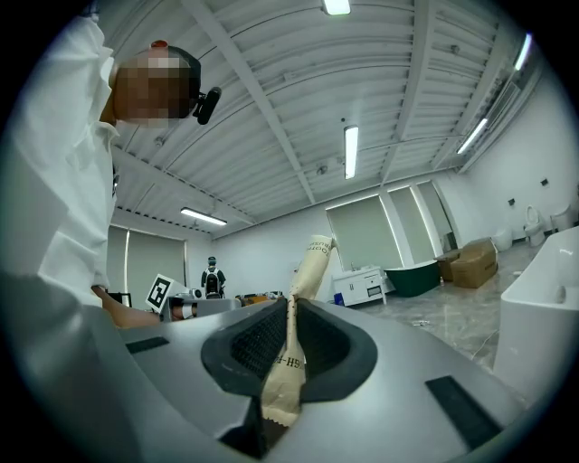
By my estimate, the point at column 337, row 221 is 3.6 metres from the camera.
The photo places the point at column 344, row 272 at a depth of 3.3 metres.
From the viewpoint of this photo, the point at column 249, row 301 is 3.4 metres away.
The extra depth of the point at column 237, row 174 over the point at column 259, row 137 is 0.6 metres.
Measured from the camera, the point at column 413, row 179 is 3.0 metres away.
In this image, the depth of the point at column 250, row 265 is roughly 4.0 metres.
